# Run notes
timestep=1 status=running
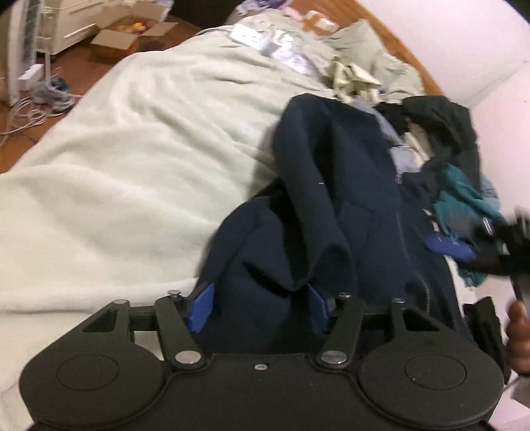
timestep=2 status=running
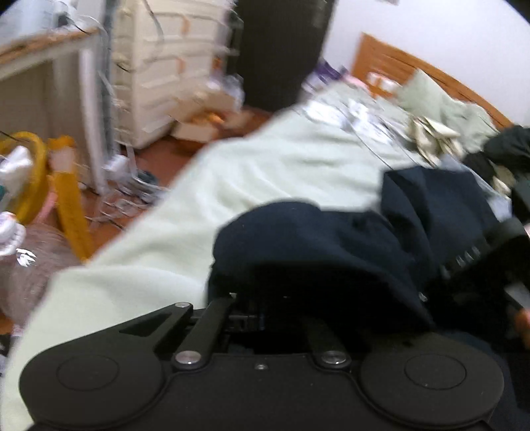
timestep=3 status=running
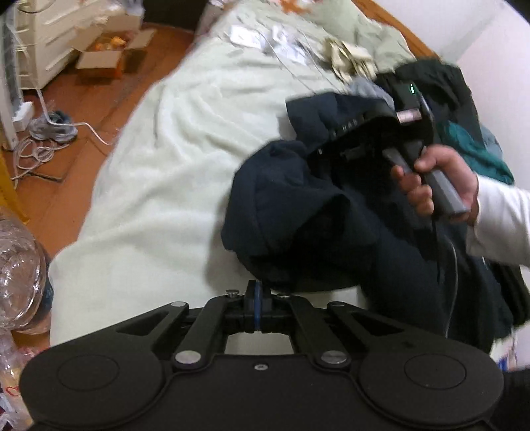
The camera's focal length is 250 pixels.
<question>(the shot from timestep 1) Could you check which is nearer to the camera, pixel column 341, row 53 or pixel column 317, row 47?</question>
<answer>Pixel column 317, row 47, it seems.</answer>
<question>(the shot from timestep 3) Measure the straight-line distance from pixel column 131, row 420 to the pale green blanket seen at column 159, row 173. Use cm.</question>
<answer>It's about 26.1 centimetres.</answer>
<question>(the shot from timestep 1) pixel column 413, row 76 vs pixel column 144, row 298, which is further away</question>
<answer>Pixel column 413, row 76.</answer>
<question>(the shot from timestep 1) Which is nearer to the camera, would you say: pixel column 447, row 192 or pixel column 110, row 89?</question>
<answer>Pixel column 110, row 89 is nearer.</answer>
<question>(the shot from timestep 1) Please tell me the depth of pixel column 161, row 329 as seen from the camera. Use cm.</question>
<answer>It's 7.6 centimetres away.</answer>
